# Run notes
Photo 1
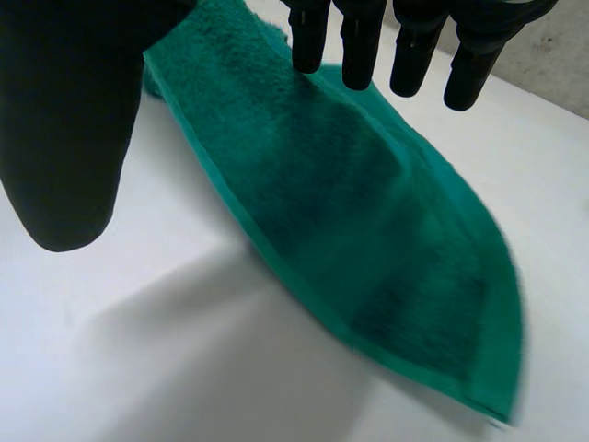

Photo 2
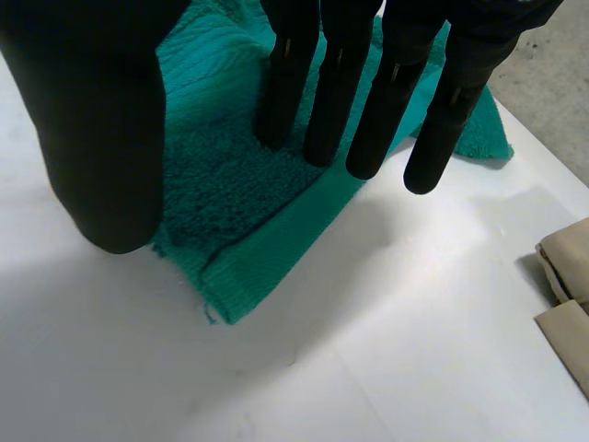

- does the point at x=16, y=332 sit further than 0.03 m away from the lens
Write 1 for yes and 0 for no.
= 1
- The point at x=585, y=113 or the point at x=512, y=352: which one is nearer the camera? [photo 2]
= point at x=512, y=352
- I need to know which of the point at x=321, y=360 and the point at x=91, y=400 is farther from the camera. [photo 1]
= point at x=321, y=360
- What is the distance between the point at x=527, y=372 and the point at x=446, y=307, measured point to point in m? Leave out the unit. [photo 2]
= 0.046
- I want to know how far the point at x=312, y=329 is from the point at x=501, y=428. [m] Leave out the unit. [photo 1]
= 0.088
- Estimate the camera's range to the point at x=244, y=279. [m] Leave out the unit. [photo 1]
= 0.177
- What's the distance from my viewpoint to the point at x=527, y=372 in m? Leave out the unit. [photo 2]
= 0.159
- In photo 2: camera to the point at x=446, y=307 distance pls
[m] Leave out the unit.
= 0.159
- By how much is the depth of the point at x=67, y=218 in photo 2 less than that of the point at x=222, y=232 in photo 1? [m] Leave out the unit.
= 0.094
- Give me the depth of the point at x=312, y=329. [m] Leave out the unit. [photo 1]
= 0.166
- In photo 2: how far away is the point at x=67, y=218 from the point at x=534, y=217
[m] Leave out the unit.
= 0.316
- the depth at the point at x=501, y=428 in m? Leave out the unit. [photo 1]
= 0.152
